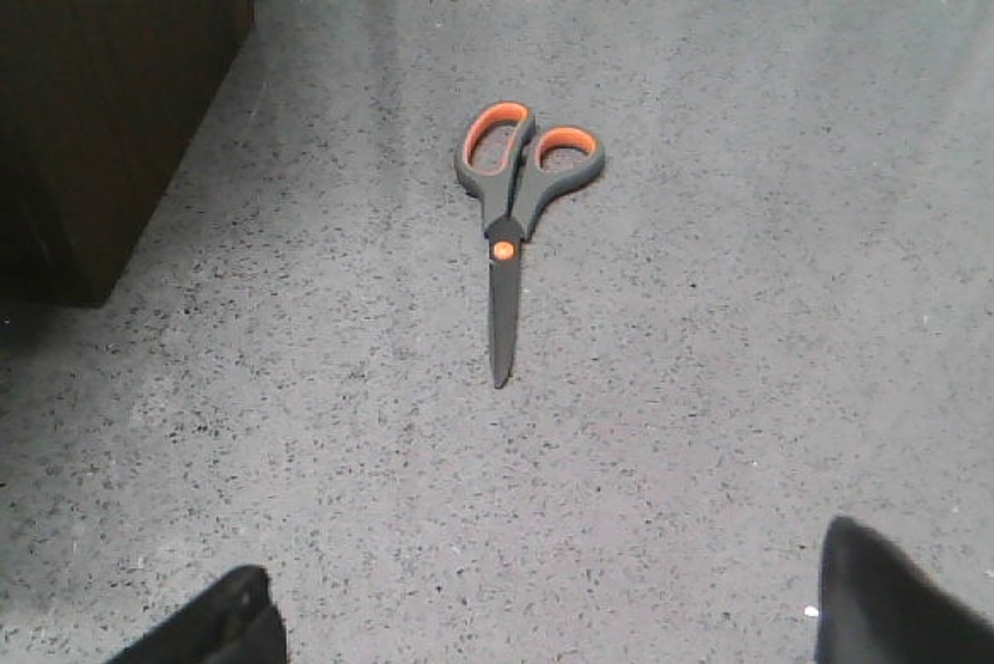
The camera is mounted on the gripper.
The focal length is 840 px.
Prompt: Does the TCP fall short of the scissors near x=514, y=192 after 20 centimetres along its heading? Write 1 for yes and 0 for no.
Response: 1

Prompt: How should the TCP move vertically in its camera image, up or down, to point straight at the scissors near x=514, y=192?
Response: up

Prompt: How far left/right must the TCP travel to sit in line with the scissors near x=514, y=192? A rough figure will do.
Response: 2 centimetres left

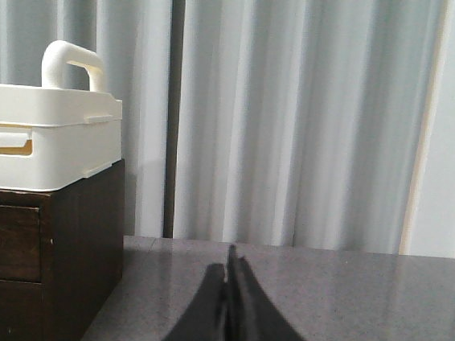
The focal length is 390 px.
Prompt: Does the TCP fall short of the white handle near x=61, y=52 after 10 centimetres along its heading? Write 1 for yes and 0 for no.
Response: 1

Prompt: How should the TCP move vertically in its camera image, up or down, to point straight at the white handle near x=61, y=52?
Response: up

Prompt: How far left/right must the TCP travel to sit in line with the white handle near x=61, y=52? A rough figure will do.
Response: 17 centimetres left

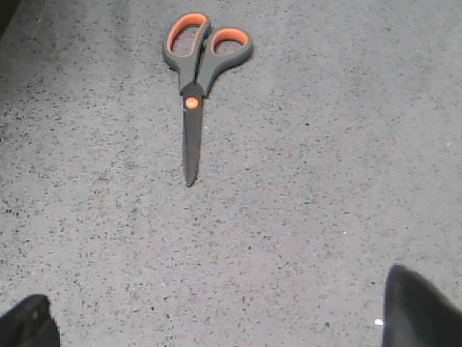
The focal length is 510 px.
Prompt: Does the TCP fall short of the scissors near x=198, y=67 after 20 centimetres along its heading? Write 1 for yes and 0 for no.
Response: 1

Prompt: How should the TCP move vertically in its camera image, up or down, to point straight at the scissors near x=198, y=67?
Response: up

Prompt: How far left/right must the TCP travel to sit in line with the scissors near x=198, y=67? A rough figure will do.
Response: 2 centimetres left

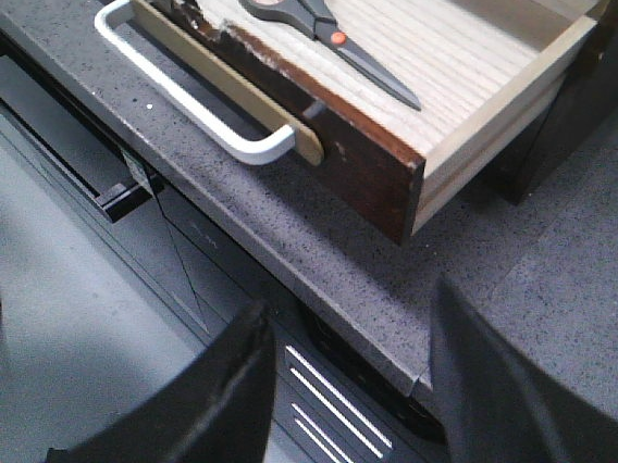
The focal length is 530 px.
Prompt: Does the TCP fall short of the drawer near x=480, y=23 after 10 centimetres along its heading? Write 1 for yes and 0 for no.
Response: 1

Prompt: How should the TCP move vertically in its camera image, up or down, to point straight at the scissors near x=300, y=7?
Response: up

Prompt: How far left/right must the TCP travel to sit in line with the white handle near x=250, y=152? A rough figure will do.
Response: 5 centimetres left

